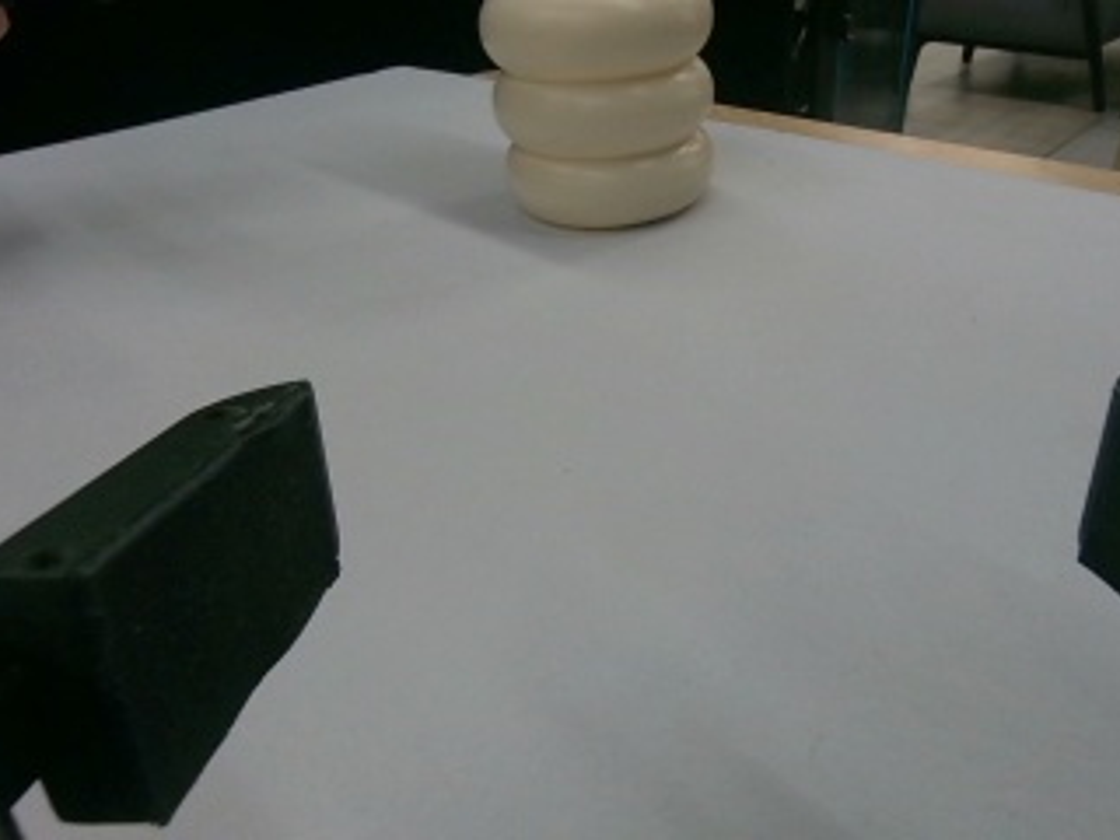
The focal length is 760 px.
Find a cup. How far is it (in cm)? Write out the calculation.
Position in the image: (603, 110)
Opposite edges: (498, 115), (705, 115)
Span in pixels = 705 - 498 = 207 px
Physical span: about 9.3 cm
Distance = focal length * physical span / span in pixels = 760 * 9.3 / 207 = 34.1 cm
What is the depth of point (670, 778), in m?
0.14
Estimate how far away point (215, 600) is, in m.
0.07
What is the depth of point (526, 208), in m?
0.36
